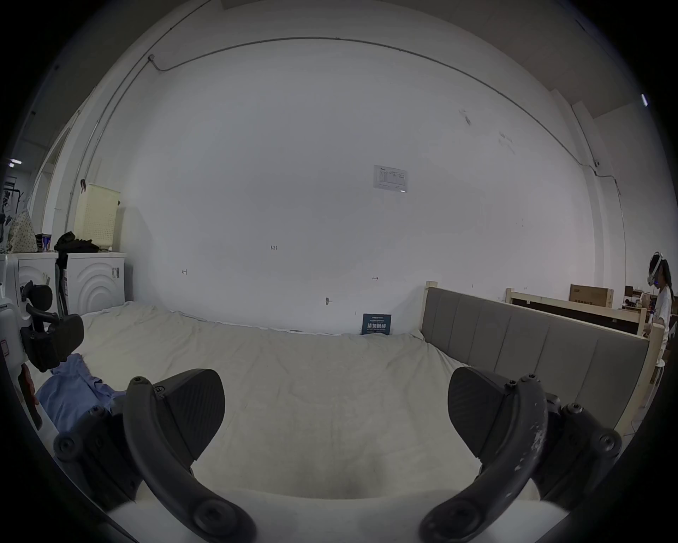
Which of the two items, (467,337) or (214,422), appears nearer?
(214,422)

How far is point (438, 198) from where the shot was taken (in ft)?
3.921

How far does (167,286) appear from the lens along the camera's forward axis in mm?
1075

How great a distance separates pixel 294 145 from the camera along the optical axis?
110.0 cm

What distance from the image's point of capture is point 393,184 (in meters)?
1.168

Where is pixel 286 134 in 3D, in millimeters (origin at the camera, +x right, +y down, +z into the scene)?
(-343, -901, 1089)

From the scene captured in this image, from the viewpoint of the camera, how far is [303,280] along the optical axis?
3.765ft

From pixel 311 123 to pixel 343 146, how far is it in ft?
0.934

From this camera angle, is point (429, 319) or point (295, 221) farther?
point (295, 221)

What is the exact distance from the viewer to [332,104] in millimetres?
1101

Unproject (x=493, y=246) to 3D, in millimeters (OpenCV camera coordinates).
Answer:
(1190, -194, 1241)

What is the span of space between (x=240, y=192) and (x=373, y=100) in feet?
3.849

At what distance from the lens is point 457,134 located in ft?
3.898

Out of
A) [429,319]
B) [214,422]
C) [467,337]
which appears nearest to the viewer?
[214,422]

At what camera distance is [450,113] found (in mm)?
1178

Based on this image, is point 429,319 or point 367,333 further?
point 367,333

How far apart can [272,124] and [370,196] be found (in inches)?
33.42

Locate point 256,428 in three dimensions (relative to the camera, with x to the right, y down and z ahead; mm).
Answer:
(-189, 359, 343)

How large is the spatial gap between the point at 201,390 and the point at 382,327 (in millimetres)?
1212

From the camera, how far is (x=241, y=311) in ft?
3.672

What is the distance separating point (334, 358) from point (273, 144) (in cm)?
128.6

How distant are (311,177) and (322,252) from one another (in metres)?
0.470

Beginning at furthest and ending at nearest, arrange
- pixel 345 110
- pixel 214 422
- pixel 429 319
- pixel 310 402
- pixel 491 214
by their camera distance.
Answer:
pixel 491 214, pixel 345 110, pixel 429 319, pixel 310 402, pixel 214 422
